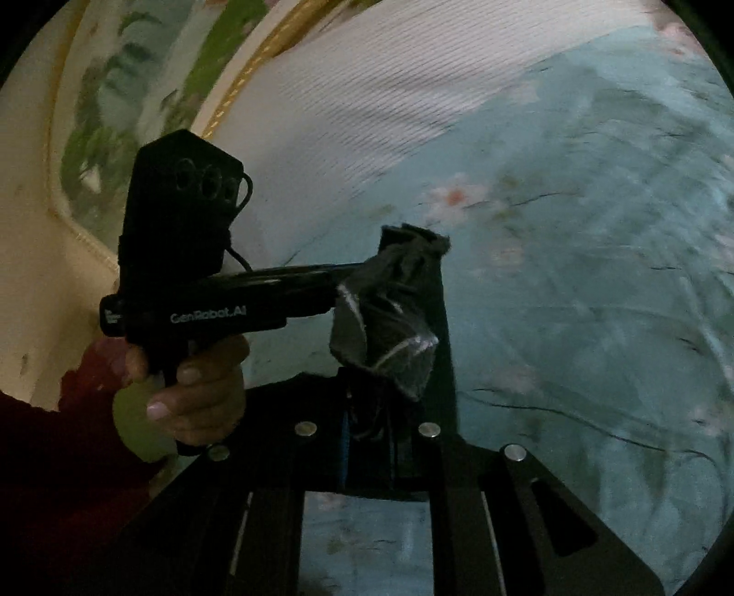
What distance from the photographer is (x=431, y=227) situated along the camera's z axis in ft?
1.323

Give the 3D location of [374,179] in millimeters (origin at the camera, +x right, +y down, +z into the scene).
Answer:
(24, -254, 539)

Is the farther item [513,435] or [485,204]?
[485,204]

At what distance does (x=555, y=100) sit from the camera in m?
0.266

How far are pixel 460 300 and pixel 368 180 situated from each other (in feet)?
1.168

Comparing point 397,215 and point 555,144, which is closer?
point 555,144

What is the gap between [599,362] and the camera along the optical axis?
16.1cm

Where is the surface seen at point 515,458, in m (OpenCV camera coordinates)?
(0.044, 0.044, 0.064)

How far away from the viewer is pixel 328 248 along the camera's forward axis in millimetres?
577

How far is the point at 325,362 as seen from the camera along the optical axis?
42.0 cm

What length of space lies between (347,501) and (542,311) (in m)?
0.282

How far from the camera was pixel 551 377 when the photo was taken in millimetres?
191

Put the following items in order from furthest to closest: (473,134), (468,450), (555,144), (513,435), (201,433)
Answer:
(473,134), (555,144), (513,435), (201,433), (468,450)

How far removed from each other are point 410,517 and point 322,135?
61.6 cm

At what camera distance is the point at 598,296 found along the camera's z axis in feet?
0.583

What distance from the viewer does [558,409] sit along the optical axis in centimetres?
17.3

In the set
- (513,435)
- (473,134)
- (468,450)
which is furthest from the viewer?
(473,134)

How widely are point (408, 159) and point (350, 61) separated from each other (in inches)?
8.86

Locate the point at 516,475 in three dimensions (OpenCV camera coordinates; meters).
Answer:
(0.042, 0.047, 0.058)

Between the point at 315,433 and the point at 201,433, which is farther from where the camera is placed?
the point at 201,433

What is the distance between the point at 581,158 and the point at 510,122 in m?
0.159

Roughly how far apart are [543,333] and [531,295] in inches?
1.74

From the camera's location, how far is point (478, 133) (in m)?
0.371
